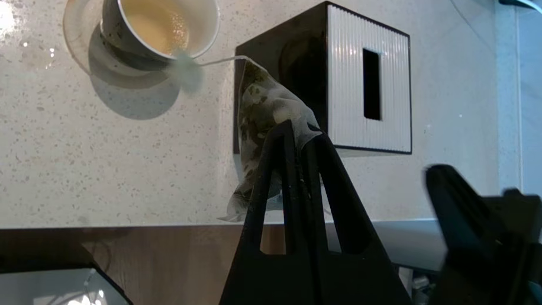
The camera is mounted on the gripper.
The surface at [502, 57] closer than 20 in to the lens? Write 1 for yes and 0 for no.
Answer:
0
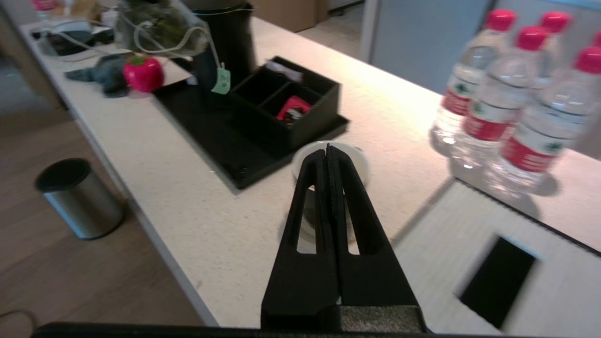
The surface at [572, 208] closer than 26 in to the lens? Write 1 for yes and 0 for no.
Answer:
1
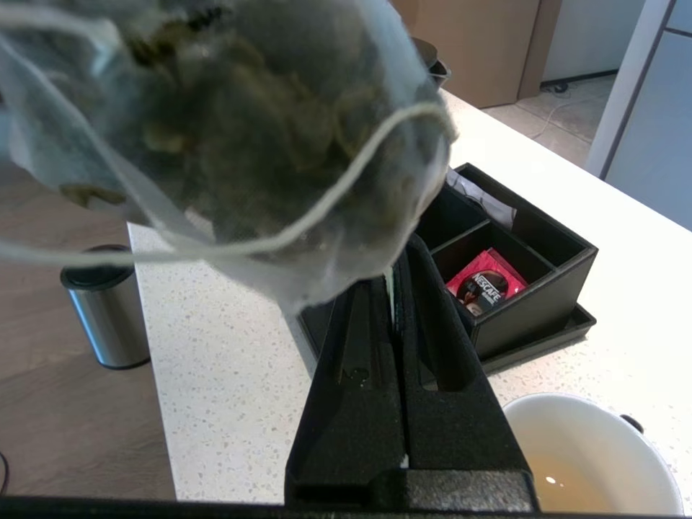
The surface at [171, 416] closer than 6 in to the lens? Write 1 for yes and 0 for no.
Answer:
0
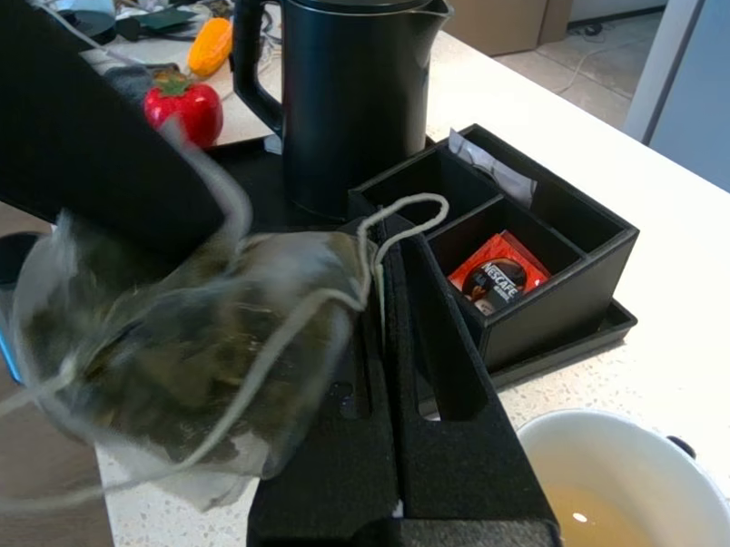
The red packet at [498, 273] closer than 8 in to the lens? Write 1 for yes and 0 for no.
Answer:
0
